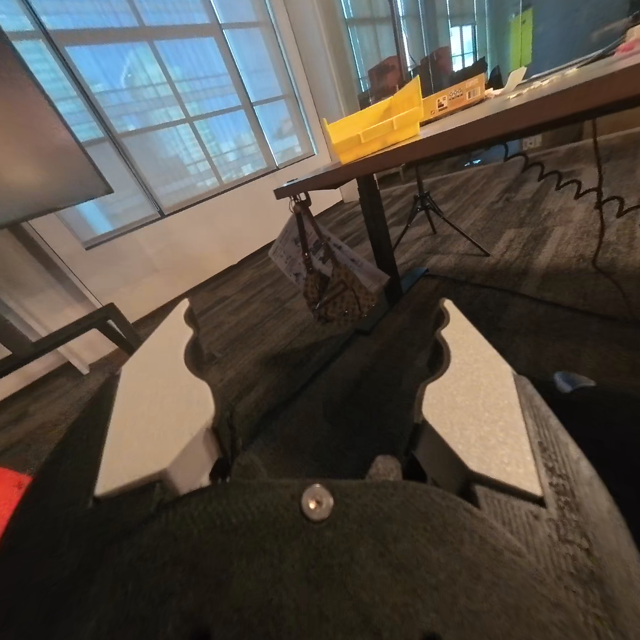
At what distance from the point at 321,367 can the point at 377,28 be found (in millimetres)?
5747

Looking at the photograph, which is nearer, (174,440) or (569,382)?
(174,440)

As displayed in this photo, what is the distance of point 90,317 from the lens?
49.10 inches

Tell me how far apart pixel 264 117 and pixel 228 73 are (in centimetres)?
50.9

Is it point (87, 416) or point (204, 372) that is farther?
point (204, 372)

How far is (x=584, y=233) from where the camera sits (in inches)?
48.93

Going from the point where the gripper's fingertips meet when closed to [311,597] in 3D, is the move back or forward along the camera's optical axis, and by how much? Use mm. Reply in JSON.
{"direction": "back", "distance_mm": 112}

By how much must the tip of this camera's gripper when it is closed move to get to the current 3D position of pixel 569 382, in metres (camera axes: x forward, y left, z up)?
(0.566, -0.668, -0.182)

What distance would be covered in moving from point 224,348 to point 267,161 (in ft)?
8.986

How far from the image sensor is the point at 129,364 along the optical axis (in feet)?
0.283

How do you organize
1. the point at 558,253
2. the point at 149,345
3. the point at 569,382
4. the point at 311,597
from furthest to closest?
the point at 558,253 > the point at 569,382 > the point at 149,345 > the point at 311,597

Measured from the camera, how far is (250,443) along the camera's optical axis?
3.052ft

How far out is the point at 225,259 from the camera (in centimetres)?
304.8

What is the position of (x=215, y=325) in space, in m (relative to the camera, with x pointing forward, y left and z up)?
(1.917, 0.744, -0.042)

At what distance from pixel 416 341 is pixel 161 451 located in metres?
1.080

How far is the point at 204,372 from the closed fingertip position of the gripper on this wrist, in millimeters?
1469

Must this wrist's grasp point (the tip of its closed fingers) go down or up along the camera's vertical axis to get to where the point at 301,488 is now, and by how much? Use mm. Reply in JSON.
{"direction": "down", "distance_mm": 48}

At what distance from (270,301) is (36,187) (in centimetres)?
121.3

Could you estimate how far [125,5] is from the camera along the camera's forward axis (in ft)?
7.447

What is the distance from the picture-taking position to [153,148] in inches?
99.72

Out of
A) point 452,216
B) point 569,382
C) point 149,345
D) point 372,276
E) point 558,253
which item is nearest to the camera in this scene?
point 149,345

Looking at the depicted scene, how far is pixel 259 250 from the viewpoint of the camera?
3.340 meters

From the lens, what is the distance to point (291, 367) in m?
1.208

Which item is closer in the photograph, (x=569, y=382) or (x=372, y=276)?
(x=569, y=382)

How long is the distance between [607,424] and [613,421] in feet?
0.057

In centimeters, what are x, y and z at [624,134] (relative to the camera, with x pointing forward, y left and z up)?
(216.5, -245.8, 149.6)

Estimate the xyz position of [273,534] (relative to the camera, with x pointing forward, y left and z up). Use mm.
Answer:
(46, 8, -37)
